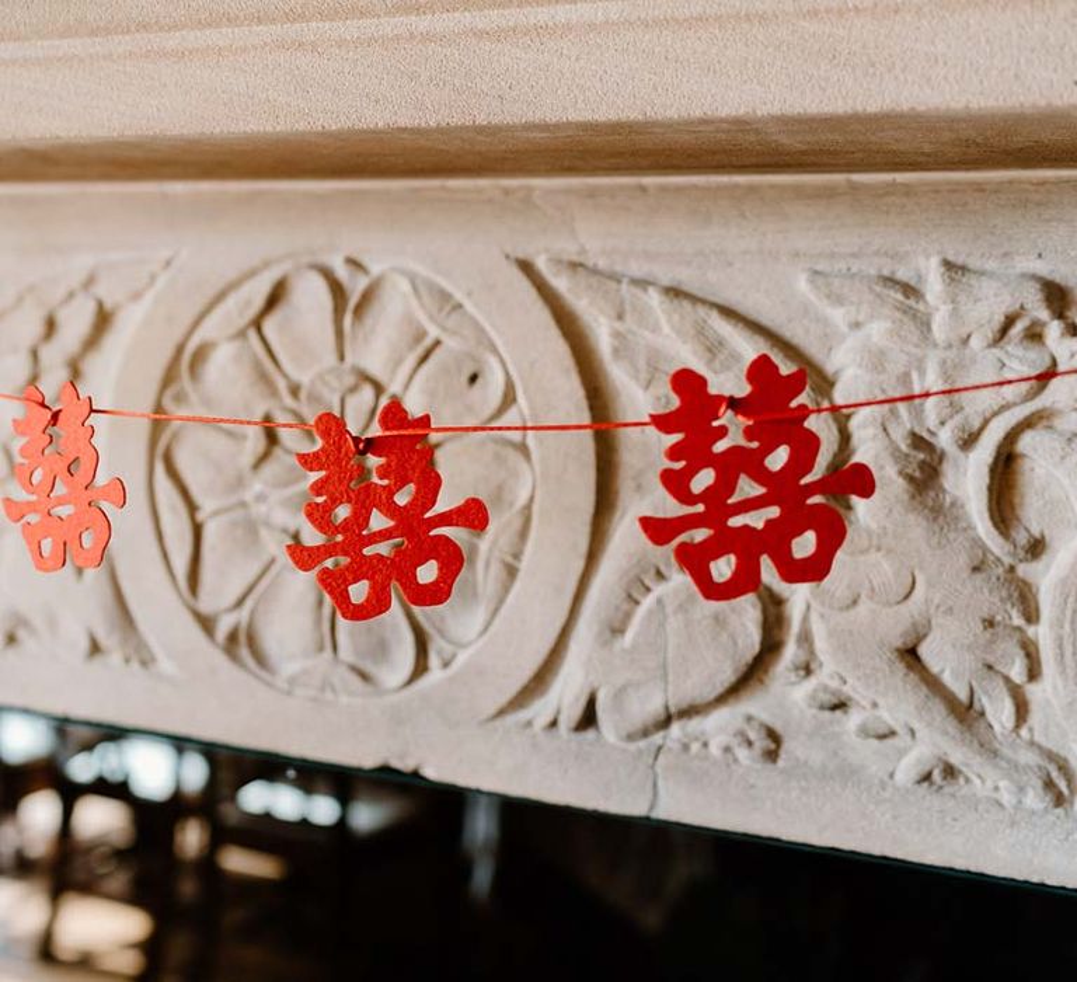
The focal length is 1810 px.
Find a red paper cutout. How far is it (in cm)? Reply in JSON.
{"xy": [760, 473], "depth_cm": 69.3}
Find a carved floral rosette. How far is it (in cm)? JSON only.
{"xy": [267, 490], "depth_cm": 86.7}
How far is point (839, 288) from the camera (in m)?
0.760
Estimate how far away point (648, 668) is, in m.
0.807
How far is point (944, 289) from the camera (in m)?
0.743
